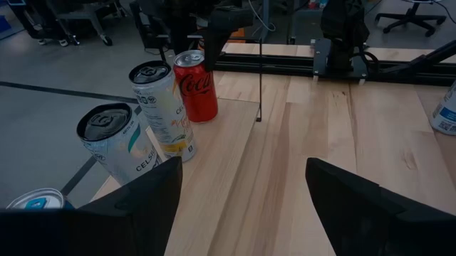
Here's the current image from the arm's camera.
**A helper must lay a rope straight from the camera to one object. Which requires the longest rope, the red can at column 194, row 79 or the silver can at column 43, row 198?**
the red can

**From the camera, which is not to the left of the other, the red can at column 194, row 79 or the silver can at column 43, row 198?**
the red can

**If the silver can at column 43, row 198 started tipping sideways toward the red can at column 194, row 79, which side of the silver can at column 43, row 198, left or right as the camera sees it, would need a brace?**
right

